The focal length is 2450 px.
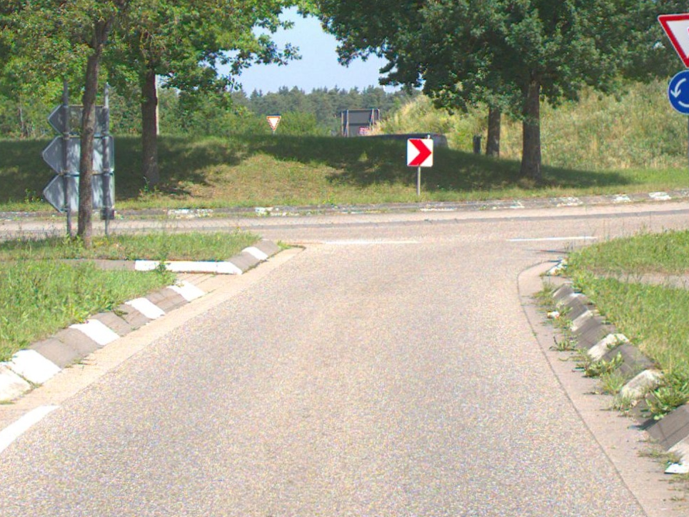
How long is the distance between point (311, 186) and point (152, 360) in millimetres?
29845

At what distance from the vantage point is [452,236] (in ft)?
125

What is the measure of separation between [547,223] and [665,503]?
30425mm

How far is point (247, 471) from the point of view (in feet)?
37.8

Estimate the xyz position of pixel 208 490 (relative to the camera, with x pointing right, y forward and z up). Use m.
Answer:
(-0.60, 10.90, -1.02)

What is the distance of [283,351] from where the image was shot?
18123 millimetres

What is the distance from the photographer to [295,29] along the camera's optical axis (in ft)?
152

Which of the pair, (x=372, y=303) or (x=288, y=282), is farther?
(x=288, y=282)

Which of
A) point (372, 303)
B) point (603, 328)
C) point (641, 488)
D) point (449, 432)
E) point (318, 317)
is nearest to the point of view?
point (641, 488)

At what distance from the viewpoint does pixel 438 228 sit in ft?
132

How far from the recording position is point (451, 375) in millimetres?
16351

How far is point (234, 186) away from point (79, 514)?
36566 millimetres

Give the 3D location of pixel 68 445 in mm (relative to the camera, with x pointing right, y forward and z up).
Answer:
(-1388, 12338, -935)

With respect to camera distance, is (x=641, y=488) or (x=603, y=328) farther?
(x=603, y=328)

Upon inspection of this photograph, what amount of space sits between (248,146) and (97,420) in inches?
1427

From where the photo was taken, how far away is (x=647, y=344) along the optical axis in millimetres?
17214

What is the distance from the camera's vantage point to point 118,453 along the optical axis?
39.6ft

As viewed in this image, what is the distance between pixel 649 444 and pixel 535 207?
106 feet

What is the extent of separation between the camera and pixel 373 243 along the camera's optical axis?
3608 centimetres

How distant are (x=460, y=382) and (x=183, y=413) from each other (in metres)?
2.50

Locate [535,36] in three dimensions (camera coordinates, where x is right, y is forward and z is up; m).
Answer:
(3.61, 46.29, 4.19)

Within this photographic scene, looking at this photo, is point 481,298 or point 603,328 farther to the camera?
point 481,298

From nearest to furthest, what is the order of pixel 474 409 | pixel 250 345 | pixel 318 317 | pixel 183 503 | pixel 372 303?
1. pixel 183 503
2. pixel 474 409
3. pixel 250 345
4. pixel 318 317
5. pixel 372 303
